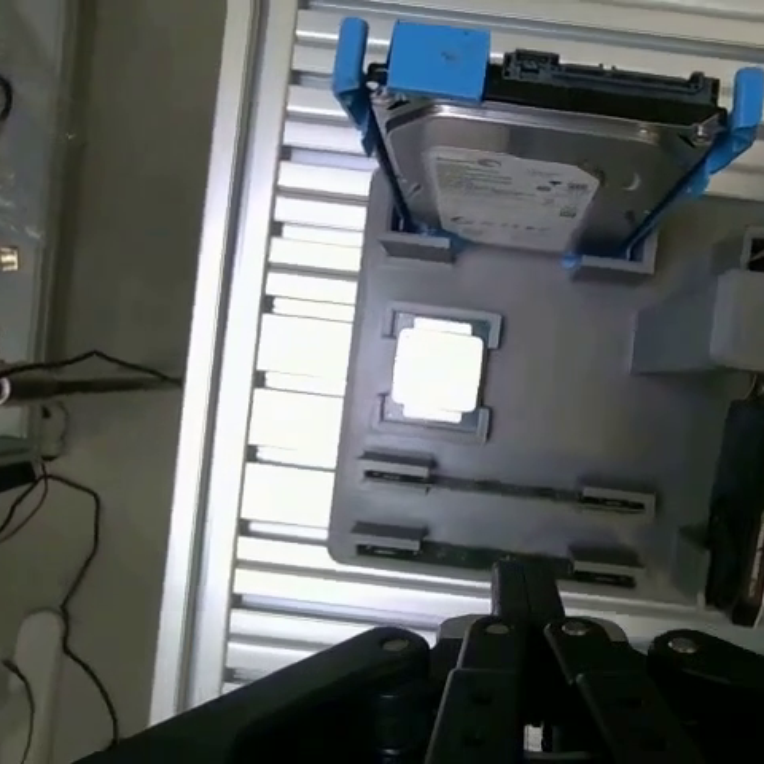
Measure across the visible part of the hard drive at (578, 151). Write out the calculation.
Real size: about 11.2 cm
Edge pixels: (355, 121), (716, 170)
Apparent size = sqrt((716 - 355)^2 + (170 - 121)^2) = 364 px
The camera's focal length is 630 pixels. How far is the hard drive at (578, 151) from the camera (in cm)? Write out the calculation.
Depth = focal length * real size / apparent size = 630 * 11.2 / 364 = 19.4 cm
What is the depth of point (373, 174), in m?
0.325
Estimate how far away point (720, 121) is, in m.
0.173
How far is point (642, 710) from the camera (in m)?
0.080
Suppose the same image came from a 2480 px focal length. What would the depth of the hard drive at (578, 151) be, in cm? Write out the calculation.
Depth = focal length * real size / apparent size = 2480 * 11.2 / 364 = 76.3 cm
